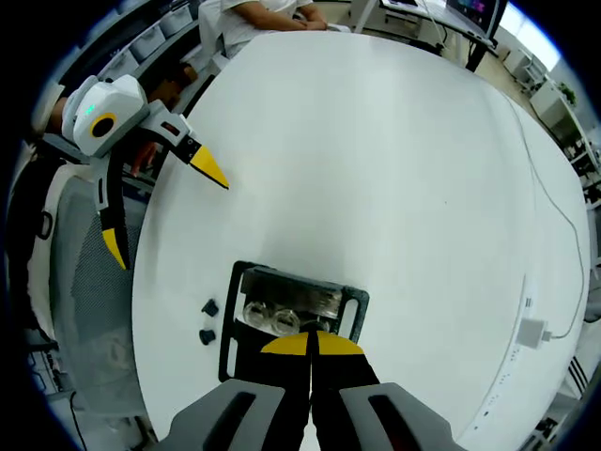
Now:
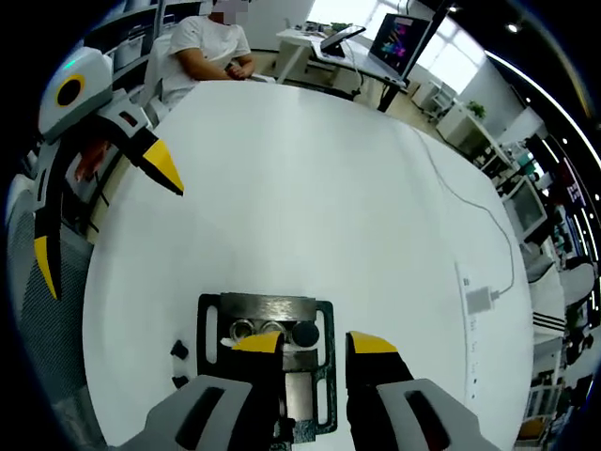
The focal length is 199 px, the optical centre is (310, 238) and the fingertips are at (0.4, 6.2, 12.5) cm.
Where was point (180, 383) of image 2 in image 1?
[207, 337]
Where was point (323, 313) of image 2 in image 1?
[357, 302]
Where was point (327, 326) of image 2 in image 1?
[356, 317]
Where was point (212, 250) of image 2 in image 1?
[254, 220]
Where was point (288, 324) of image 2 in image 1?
[304, 314]
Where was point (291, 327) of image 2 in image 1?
[308, 320]
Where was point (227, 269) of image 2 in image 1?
[267, 242]
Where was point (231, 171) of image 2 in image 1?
[286, 136]
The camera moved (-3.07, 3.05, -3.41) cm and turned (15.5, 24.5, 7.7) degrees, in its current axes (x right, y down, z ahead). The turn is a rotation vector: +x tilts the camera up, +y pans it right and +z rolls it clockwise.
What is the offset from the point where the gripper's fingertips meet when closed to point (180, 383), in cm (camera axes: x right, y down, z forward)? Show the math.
Match in image 1: (207, 337)
Lens distortion: too large to triangulate
Depth by eye ≈ 11.9 cm
Right of the camera ≈ -12.1 cm
Down from the camera ≈ 13.7 cm
From the fingertips = (right, down, depth) - fingertips = (-12.1, 13.7, 11.9) - (0.4, 6.2, 12.5) = (-12.5, 7.5, -0.6) cm
Would closing now pinch that exact spot? no
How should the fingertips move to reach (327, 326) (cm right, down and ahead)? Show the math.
Match in image 1: (356, 317)
Lens distortion: small
With the camera's turn undone = (356, 317) rotated by (-15.5, -24.5, -7.7) degrees = (285, 384)
Shift in y = 384 - 326 = 58 px
Pixels from centre = 384 - 238 = 146 px
Depth = (focal length · move down - pixels from centre · move ahead) / shift = (199 · 3.05 - 146 · (-3.41)) / 58 = (606.95 - (-497.86)) / 58 = 1104.81 / 58 = 19.0 cm
Right of the camera ≈ 1.8 cm
Down from the camera ≈ 9.1 cm
From the fingertips = (right, down, depth) - fingertips = (1.8, 9.1, 19.0) - (0.4, 6.2, 12.5) = (1.4, 2.9, 6.5) cm
Would closing now pinch that exact spot? no
